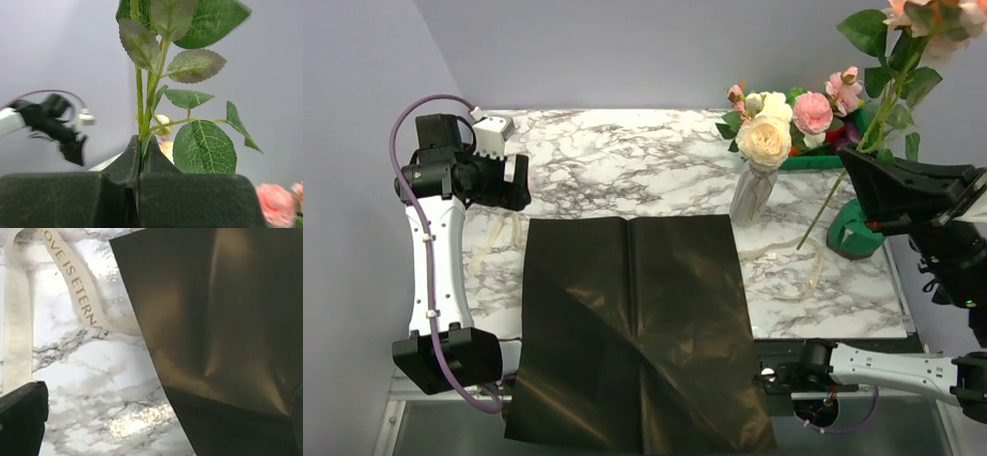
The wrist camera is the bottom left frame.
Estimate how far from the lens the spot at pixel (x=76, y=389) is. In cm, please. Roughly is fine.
41 cm

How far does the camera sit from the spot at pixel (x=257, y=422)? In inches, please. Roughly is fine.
15 in

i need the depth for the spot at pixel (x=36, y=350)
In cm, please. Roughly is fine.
40 cm

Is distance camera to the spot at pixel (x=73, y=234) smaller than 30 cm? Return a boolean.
false

